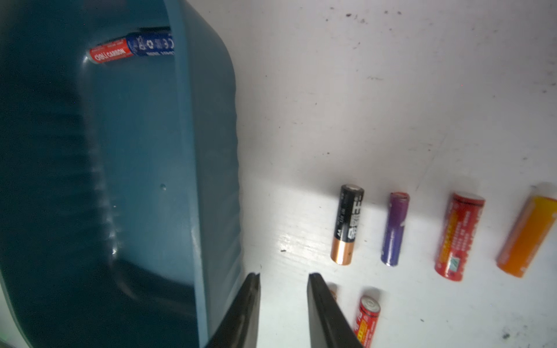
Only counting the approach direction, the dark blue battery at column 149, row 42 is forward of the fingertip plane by 9.2 cm.
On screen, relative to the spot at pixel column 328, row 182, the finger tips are lower.
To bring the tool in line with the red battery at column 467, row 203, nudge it right.
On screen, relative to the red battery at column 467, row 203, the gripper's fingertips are lower.
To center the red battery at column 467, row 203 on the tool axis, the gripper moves 9.9 cm right and 2.8 cm up.
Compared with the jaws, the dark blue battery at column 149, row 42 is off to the left.
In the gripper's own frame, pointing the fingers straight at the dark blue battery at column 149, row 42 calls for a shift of 8.9 cm left and 10.3 cm up.
